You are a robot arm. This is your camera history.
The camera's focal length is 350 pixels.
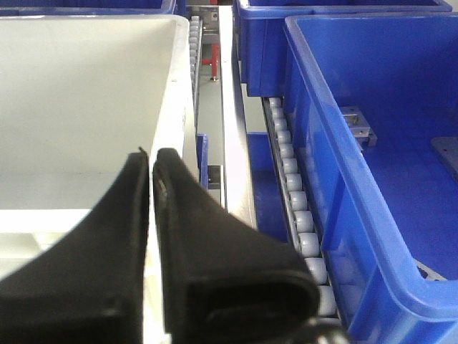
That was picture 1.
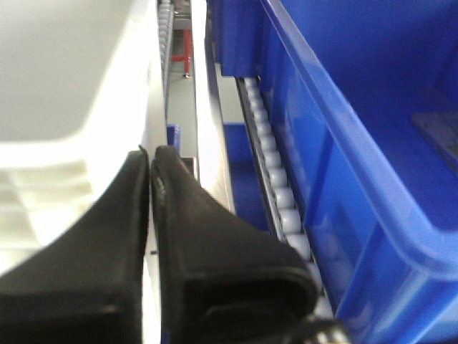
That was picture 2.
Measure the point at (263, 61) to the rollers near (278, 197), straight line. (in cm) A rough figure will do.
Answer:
~24cm
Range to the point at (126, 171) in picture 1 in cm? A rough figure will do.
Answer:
~11cm
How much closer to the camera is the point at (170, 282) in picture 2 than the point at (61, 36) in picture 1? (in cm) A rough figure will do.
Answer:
28cm
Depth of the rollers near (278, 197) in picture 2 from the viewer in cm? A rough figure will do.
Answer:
~41cm
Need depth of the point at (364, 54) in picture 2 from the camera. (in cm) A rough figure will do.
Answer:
~57cm
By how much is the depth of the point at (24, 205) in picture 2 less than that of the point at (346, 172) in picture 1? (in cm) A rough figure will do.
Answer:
14cm
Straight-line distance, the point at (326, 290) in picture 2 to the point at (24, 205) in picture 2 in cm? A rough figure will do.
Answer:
~26cm
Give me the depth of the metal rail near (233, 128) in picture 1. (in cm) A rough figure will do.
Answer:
~56cm
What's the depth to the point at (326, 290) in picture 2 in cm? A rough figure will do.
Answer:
~32cm
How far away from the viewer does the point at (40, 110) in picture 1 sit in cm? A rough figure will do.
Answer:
~40cm
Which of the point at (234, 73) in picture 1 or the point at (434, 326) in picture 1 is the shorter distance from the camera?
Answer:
the point at (434, 326) in picture 1
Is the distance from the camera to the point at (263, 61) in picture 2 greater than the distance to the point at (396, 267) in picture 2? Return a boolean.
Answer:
true
